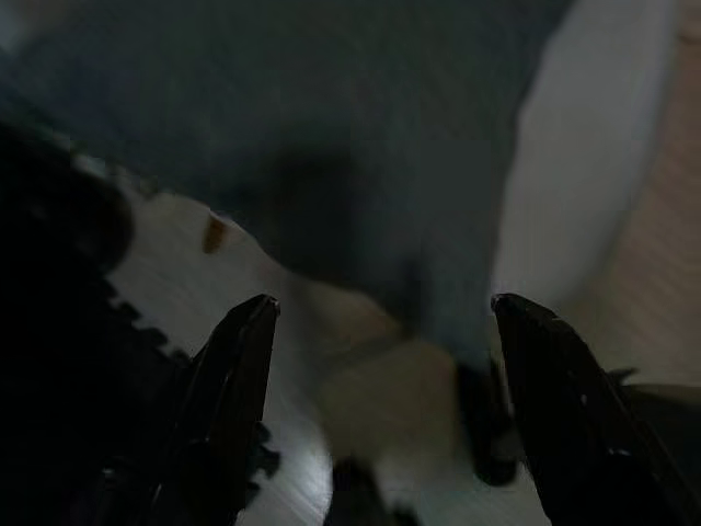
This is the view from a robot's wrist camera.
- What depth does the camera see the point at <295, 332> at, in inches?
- 27.7 inches
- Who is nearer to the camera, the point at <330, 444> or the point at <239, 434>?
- the point at <239, 434>
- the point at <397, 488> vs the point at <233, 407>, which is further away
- the point at <397, 488>
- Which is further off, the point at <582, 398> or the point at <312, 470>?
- the point at <312, 470>
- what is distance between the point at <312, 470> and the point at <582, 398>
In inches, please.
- 26.5 inches
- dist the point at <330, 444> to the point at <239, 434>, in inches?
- 25.4 inches
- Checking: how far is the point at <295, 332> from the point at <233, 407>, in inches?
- 25.0 inches
